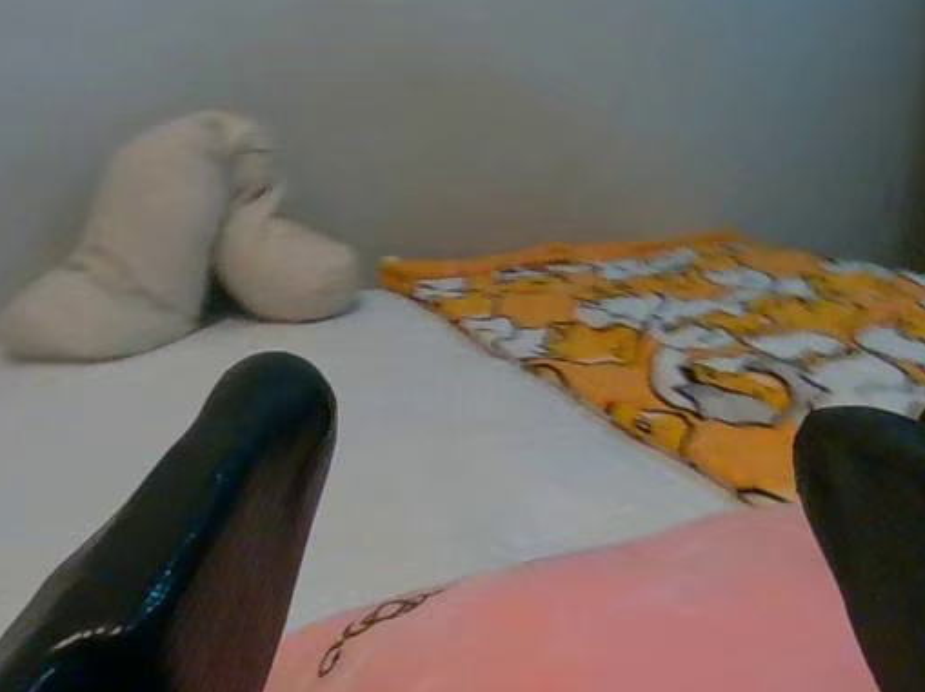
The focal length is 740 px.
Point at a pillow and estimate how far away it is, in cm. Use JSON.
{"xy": [686, 658], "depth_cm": 21.6}
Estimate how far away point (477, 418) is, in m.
0.73
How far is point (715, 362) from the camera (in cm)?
82.0
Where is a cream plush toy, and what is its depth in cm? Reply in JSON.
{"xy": [186, 207], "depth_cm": 96.3}
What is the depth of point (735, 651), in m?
0.22
